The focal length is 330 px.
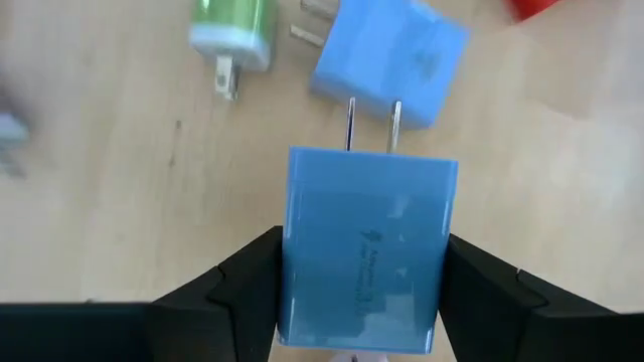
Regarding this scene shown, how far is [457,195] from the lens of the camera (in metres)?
0.170

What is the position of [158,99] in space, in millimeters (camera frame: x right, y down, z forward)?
(-74, -38, 143)

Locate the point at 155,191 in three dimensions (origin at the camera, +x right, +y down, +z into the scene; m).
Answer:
(-0.076, 0.003, 0.146)

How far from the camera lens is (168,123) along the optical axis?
144 millimetres

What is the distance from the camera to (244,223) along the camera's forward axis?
0.153m

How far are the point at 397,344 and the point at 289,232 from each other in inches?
1.70

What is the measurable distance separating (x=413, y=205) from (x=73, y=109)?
0.477ft

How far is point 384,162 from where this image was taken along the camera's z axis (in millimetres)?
86

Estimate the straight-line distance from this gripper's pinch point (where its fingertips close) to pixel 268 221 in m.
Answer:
0.059

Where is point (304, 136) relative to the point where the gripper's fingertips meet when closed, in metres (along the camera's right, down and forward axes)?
(-0.020, -0.042, 0.045)

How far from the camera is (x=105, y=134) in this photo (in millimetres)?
140

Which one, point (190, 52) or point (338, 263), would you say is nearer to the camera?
point (338, 263)

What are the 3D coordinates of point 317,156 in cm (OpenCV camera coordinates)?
(-0.2, -0.7, 8.6)

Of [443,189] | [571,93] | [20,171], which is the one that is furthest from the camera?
[571,93]

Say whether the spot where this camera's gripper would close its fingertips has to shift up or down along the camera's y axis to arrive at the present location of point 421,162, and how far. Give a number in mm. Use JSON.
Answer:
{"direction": "up", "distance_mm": 25}

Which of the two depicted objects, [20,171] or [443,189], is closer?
[443,189]

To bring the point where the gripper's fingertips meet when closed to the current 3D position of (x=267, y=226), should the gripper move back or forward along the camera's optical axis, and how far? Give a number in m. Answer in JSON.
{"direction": "forward", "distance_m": 0.045}

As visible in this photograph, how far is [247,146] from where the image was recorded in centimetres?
15.1

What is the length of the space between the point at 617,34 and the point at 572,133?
5.9 centimetres

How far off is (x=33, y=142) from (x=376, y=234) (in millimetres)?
149

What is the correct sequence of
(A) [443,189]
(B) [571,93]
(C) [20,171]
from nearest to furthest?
1. (A) [443,189]
2. (C) [20,171]
3. (B) [571,93]

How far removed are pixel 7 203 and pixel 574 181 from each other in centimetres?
27.7

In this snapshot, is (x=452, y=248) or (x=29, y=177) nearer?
(x=452, y=248)

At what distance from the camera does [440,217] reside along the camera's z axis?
8.7 centimetres

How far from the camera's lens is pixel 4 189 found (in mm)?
136

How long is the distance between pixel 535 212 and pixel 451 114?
0.074 m

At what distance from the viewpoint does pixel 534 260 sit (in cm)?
18.1
